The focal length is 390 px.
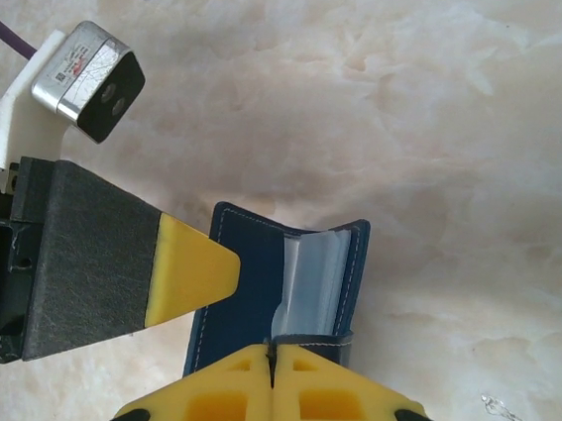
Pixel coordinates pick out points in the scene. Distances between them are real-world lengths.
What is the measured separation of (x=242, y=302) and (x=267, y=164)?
3.95 inches

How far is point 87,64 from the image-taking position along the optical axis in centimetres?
16.5

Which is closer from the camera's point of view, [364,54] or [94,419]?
[364,54]

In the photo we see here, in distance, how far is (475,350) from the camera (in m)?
0.171

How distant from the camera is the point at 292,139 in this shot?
0.242m

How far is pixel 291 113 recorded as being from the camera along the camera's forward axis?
24.6cm

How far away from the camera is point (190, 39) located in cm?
31.0

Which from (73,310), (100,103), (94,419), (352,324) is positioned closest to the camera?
(73,310)

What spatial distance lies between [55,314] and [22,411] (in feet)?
0.984

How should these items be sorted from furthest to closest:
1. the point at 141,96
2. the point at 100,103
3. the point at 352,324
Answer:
the point at 141,96 → the point at 352,324 → the point at 100,103

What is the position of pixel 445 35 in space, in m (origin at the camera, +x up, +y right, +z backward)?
(0.092, 0.086, -0.207)

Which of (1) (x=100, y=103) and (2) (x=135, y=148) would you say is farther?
(2) (x=135, y=148)

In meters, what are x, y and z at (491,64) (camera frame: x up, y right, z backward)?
(0.071, 0.103, -0.193)

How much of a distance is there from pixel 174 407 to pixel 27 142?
0.479 ft

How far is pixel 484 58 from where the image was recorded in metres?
0.195

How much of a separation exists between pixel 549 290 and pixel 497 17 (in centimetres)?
13.4

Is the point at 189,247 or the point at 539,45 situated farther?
the point at 539,45

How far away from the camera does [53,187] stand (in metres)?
0.114

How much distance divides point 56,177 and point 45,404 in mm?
289

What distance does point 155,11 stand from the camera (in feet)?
1.120

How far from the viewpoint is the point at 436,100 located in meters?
0.203

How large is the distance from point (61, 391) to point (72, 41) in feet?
0.892

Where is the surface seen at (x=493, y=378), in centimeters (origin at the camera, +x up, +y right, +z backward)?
(-7.2, 9.1, -16.5)
